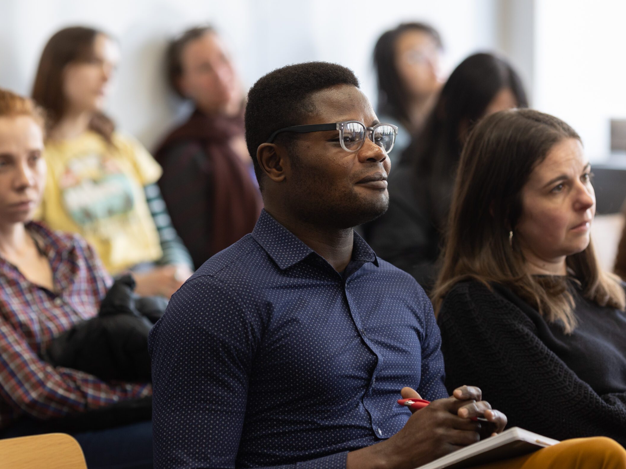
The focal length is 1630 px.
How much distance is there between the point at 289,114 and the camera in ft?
8.96

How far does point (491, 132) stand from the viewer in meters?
3.56

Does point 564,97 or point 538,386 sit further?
point 564,97

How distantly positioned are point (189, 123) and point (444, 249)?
354 centimetres

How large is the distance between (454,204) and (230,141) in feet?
12.4

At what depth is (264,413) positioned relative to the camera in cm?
255

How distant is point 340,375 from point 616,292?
1.26m

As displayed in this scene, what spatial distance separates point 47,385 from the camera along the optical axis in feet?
13.0

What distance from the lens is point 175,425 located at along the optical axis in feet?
7.87

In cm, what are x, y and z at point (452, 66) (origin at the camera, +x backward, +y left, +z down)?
(-948, -81, -98)

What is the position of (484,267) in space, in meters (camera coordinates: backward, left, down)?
(-3.50, -0.37, 0.07)

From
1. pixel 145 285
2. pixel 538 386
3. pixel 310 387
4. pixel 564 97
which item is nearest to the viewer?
pixel 310 387

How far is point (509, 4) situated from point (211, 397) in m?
8.12

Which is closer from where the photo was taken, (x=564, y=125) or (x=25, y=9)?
(x=564, y=125)

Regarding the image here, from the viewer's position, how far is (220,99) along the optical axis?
7.26 metres

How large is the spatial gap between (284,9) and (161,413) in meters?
5.87

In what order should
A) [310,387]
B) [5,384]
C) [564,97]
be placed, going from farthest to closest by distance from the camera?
[564,97] → [5,384] → [310,387]

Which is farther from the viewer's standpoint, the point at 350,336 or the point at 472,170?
the point at 472,170

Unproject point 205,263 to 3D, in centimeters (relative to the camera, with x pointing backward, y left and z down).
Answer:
(-268, 18, 5)

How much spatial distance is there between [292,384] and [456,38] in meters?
7.40

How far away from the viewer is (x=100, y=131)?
6402mm

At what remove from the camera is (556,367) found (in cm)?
314

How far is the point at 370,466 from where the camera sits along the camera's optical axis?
2373 mm
